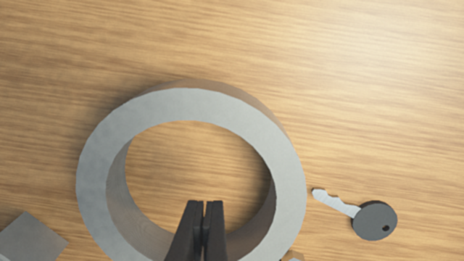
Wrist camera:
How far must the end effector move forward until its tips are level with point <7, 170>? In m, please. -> 0.04 m
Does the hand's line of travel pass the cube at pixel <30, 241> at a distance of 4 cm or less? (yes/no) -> no
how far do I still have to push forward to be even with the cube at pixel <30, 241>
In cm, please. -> 3 cm
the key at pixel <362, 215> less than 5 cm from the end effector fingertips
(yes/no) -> no
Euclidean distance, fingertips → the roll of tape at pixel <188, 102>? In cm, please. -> 5 cm
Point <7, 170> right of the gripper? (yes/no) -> no
